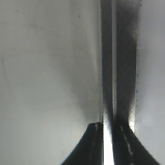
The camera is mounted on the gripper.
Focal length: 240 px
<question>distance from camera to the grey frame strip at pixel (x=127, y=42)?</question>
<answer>4.3 inches</answer>
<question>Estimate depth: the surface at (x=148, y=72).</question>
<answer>4.5 inches</answer>
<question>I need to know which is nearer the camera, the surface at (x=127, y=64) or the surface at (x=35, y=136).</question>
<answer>the surface at (x=127, y=64)</answer>
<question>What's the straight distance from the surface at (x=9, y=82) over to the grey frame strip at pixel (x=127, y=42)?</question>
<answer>2.4 inches</answer>
